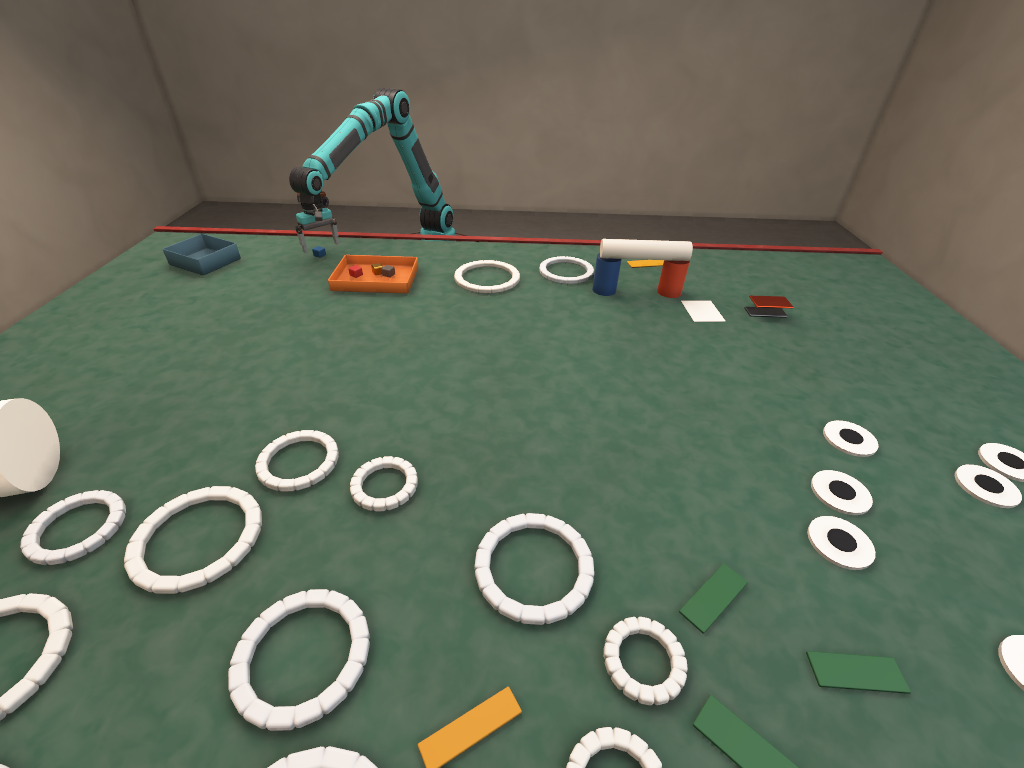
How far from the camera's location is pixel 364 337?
4.686 feet

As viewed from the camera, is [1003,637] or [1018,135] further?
[1018,135]

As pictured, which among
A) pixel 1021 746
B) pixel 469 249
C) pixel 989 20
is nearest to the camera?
pixel 1021 746

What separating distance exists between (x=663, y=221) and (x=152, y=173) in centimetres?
408.1

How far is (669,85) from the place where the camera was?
12.433 feet

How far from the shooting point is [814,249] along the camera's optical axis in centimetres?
197.3

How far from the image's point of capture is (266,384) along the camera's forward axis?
125.2 centimetres

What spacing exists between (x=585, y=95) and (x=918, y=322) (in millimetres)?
3132

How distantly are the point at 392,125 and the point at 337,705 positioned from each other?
2.011 metres

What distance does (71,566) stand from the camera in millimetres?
854

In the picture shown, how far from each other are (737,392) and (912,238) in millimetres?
3374

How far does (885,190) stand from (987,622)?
410.0cm

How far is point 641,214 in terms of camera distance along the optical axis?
440.4 centimetres

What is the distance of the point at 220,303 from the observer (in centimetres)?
155.9

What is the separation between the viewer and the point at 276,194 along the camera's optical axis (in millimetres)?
4368

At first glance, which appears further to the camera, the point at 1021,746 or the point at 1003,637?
the point at 1003,637

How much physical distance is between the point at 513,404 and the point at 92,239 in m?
3.597

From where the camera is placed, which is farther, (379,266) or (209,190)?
(209,190)

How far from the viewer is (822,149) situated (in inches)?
159.17

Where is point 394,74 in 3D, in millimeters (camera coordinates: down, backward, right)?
(-2352, -3786, -893)

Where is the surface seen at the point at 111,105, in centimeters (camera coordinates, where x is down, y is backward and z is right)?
(-190.0, -339.9, -273.2)

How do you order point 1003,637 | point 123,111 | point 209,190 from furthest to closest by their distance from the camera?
1. point 209,190
2. point 123,111
3. point 1003,637

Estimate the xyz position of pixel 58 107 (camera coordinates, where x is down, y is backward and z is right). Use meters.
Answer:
(-1.671, -3.011, -2.741)
